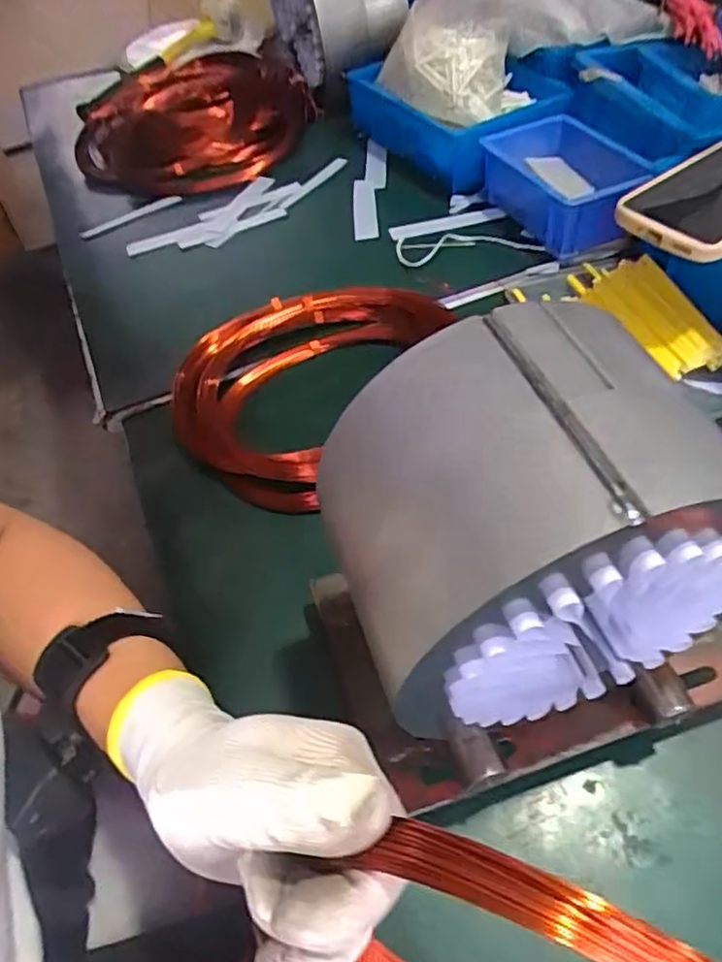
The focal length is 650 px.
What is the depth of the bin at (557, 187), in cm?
57.8
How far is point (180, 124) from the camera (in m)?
0.730
